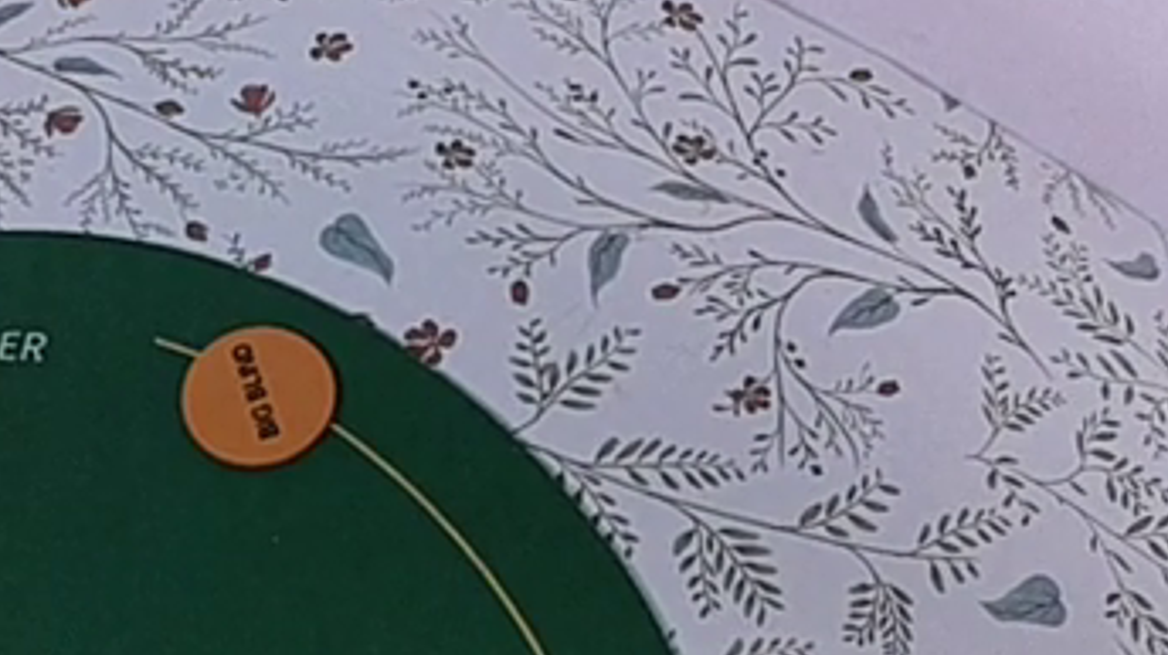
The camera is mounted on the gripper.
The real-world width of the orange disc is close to 2 inches.
